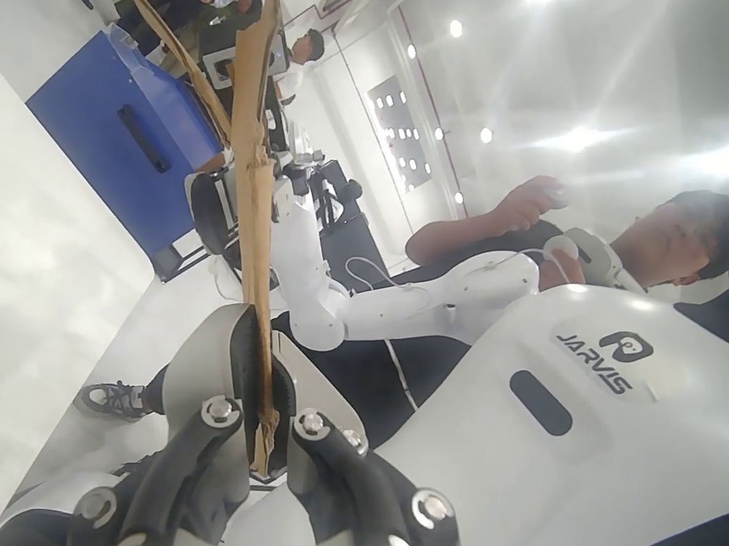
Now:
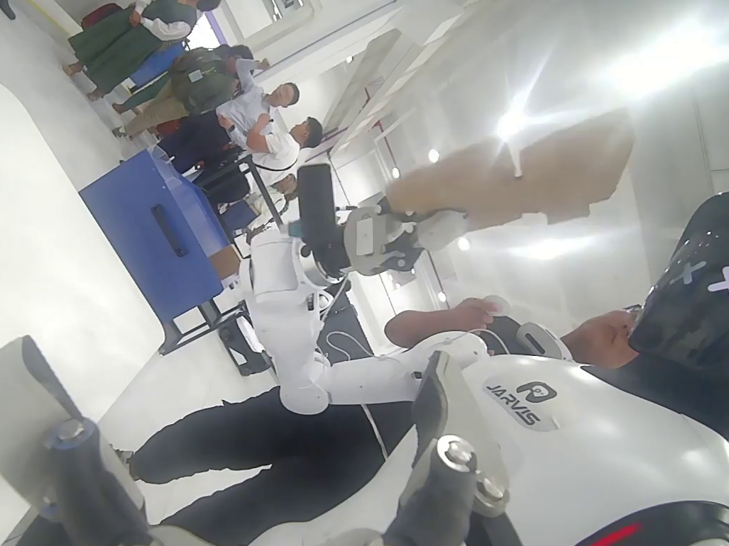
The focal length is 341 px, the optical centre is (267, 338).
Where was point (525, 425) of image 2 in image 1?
[611, 394]
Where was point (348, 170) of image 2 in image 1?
[356, 50]
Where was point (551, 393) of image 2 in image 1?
[646, 349]
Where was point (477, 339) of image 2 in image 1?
[529, 262]
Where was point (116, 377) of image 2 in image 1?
[96, 332]
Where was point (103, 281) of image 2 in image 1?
[67, 213]
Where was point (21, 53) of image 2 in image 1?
out of view
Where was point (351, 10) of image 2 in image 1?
out of view
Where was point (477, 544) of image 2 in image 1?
on the gripper
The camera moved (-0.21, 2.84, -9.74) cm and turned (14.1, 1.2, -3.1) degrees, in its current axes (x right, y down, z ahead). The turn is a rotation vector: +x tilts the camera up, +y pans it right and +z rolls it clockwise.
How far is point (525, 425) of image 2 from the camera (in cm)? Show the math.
In image 1: (611, 394)
Lens distortion: too large to triangulate
Estimated depth ≈ 32.4 cm
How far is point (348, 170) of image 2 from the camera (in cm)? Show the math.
In image 1: (356, 50)
Lens distortion: too large to triangulate
Estimated depth ≈ 691.3 cm
